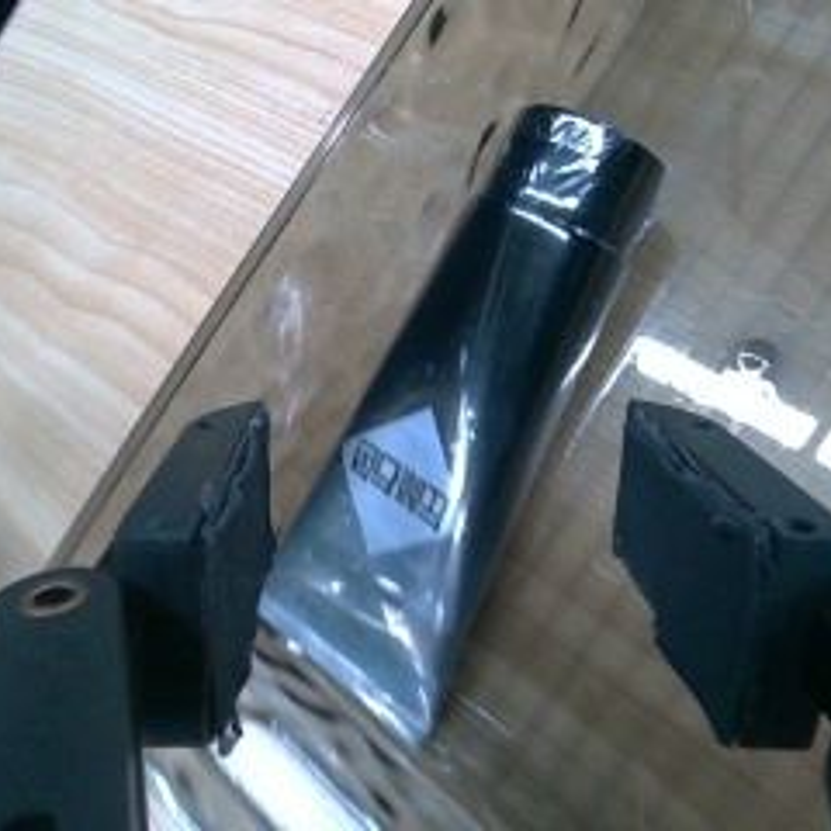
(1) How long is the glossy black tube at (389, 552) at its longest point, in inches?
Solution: 5.5
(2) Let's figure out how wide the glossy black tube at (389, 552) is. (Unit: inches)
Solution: 1.6
